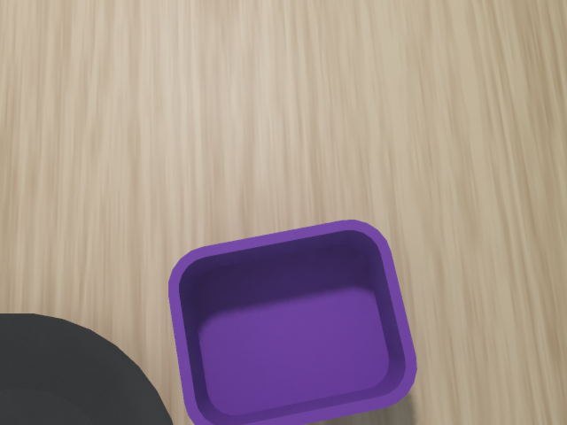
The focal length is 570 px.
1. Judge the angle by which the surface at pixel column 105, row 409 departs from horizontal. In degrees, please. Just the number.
19
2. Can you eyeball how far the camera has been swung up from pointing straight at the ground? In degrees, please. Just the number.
13
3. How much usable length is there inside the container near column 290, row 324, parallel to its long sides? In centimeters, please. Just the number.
13
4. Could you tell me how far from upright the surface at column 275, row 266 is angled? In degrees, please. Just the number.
90
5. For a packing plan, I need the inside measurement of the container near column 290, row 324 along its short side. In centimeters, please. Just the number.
10
